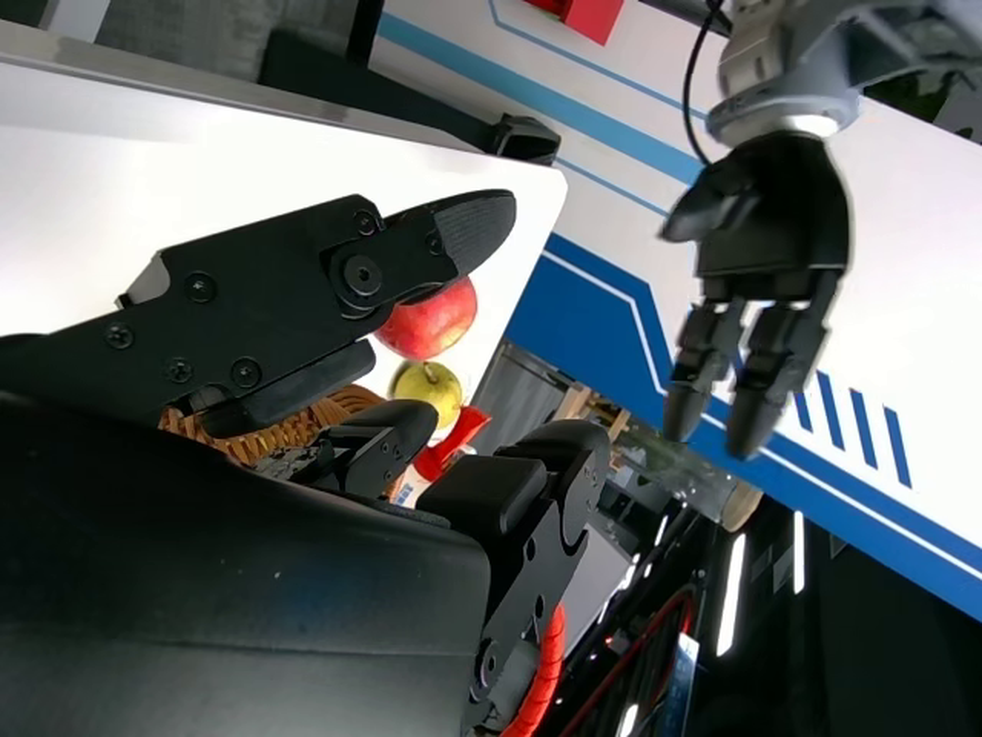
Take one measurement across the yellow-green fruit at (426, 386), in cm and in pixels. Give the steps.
Real size ≈ 6.2 cm
Edges: (404, 370), (459, 410)
Size in the image = √((459 − 404)² + (410 − 370)²) = 68 px
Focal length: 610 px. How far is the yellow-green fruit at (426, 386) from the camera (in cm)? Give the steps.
Distance = focal length × real size / size in the image = 610 × 6.2 / 68 = 55.6 cm
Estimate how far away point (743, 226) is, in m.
0.327
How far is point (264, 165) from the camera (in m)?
0.271
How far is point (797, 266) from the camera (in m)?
0.307
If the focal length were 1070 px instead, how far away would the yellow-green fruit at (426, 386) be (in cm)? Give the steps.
Distance = focal length × real size / size in the image = 1070 × 6.2 / 68 = 97.6 cm
